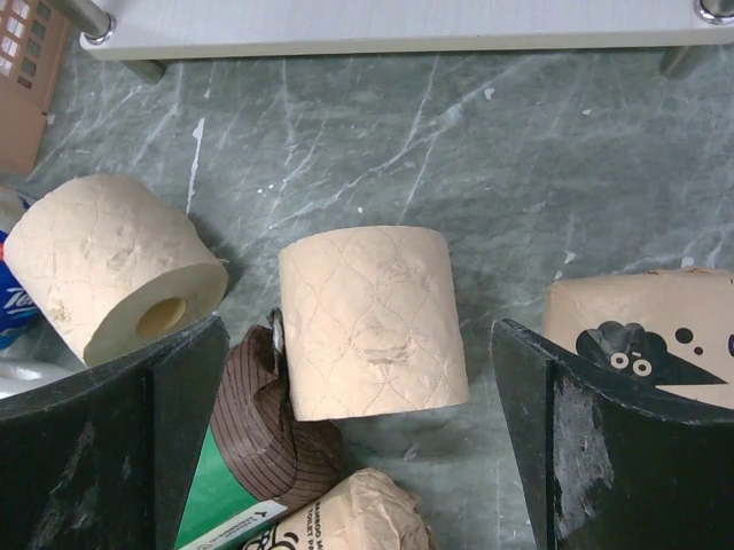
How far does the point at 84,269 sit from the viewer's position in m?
0.29

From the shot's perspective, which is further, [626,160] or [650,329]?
[626,160]

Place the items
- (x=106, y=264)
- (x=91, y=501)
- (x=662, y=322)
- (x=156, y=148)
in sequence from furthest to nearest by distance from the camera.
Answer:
1. (x=156, y=148)
2. (x=106, y=264)
3. (x=662, y=322)
4. (x=91, y=501)

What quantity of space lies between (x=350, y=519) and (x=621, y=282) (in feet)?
0.64

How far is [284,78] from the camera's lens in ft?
1.34

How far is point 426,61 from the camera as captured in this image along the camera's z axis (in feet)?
1.25

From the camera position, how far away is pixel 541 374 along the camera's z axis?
0.11 meters

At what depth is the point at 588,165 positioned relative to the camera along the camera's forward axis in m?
0.34

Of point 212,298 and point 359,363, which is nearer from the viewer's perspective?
point 359,363

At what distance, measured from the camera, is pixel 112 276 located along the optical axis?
11.43 inches

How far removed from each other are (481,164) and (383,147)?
81mm

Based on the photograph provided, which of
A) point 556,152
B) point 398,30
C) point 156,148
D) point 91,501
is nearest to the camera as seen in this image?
point 91,501

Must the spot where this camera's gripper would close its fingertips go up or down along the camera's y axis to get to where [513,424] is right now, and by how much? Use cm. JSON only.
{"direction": "down", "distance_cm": 2.7}

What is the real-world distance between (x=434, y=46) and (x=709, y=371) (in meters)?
0.26

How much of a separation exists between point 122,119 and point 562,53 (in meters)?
0.41

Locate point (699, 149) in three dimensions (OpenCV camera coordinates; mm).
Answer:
(235, -89, 323)

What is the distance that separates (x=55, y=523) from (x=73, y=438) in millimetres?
13

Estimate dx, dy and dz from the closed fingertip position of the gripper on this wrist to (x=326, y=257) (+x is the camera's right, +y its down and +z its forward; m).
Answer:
(-0.026, -0.025, 0.113)

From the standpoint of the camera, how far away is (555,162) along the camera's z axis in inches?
13.52

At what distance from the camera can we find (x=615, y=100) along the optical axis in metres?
0.34

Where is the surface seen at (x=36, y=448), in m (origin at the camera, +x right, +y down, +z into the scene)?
(-0.048, 0.025, 0.063)

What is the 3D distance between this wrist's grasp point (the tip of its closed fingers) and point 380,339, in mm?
101

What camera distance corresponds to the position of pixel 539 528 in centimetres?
10.9

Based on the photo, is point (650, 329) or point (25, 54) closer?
point (650, 329)

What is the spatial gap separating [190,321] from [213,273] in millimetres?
54

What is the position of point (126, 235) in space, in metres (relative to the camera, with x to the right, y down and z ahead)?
(-0.170, -0.025, 0.306)

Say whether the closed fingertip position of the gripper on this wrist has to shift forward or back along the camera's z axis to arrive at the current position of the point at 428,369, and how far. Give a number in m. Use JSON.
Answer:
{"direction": "forward", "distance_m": 0.099}
